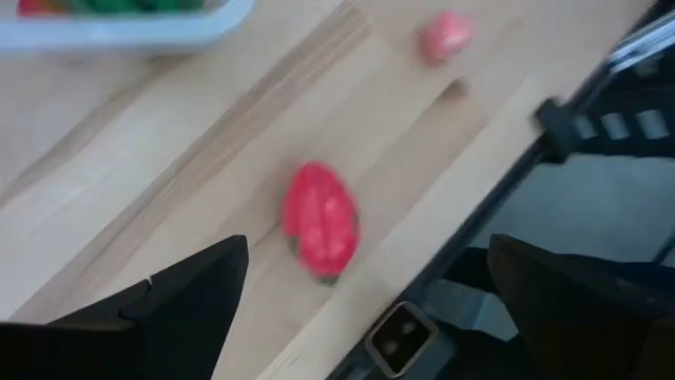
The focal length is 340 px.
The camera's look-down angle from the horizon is 70°.
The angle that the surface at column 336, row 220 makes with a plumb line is 77°.
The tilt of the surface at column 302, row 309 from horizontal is 0°.
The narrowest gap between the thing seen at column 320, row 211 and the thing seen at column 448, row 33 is 108 mm.
